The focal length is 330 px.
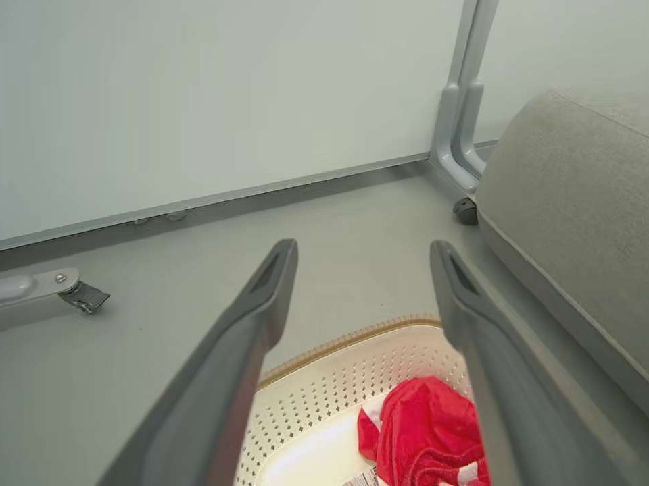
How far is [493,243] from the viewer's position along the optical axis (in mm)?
546

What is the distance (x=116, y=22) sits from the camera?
1.405 ft

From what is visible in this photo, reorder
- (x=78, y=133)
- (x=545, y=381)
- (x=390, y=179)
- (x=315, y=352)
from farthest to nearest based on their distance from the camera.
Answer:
(x=390, y=179) > (x=78, y=133) > (x=315, y=352) > (x=545, y=381)

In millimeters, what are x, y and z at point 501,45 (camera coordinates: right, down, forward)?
(369, -415, 643)

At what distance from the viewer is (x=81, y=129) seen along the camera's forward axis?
499mm

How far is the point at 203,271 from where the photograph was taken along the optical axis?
2.036 ft

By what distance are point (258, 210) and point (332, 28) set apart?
382 mm

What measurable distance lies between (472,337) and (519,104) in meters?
0.905

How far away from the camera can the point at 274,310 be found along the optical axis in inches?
3.35

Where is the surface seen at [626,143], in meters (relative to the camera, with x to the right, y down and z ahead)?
(0.337, -0.112, 0.331)

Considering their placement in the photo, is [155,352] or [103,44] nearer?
[103,44]

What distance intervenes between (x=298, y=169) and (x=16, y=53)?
0.432m

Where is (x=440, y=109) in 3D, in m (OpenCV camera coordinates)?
(0.253, -0.291, 0.694)

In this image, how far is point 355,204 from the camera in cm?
74.9

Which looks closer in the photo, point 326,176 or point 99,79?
point 99,79

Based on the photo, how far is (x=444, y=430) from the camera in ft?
1.219

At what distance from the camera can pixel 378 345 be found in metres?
0.373

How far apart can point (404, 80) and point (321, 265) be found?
1.294 feet

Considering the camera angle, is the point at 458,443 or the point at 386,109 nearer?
the point at 458,443

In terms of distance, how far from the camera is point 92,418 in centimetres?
45.2

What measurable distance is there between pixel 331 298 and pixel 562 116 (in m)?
0.432

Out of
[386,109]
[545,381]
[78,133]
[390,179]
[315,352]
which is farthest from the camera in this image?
[390,179]

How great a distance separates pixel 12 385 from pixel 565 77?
124.8 centimetres
